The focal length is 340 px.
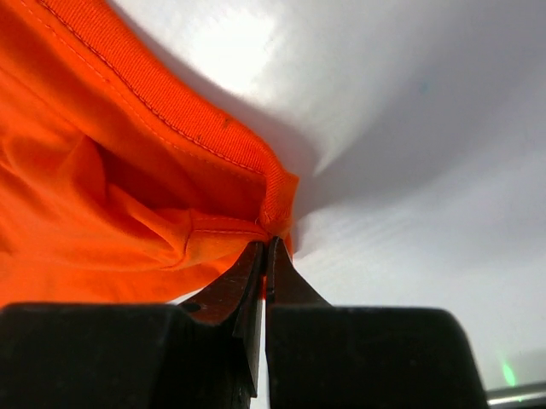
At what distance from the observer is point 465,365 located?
3.1cm

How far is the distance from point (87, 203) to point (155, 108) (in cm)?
5.1

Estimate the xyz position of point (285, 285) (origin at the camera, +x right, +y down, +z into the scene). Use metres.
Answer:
(0.001, 0.022, 0.089)

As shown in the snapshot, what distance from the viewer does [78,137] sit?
141 mm

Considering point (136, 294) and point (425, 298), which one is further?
point (136, 294)

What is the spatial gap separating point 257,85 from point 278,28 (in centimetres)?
2.2

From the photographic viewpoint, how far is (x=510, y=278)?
14.7cm

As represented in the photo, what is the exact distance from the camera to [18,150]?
14.2 centimetres

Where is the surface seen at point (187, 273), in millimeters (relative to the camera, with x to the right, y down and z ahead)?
(-48, 37, 174)

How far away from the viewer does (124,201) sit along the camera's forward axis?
0.150 meters

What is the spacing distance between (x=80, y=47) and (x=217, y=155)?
0.064m

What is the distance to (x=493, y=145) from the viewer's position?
0.117m

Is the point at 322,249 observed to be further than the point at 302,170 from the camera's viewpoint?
Yes

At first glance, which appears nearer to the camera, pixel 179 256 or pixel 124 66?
pixel 124 66

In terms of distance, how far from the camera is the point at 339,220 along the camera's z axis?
153mm

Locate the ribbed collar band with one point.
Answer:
(275,210)

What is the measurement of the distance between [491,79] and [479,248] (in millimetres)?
72

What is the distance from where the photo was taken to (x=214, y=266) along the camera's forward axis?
0.169 metres
